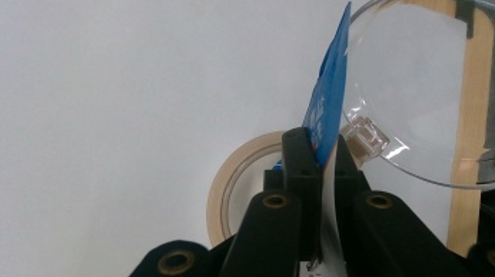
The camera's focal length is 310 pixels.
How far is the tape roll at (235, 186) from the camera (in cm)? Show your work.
Physical span ≈ 5.4 cm
Edges: (207, 231), (270, 132)
Span in the image = √((270 - 207)² + (231 - 132)²) = 117 px
Depth = focal length × physical span / span in the image = 310 × 5.4 / 117 = 14.3 cm
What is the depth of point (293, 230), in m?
0.068
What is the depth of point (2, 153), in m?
0.211
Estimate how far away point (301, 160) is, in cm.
9.4
